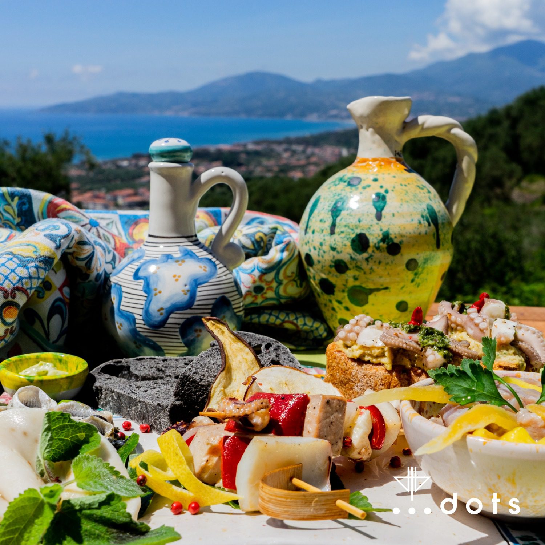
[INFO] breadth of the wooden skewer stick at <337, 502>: 0.3cm
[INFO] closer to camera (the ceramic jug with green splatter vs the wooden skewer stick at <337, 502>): the wooden skewer stick
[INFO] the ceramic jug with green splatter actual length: 21.4cm
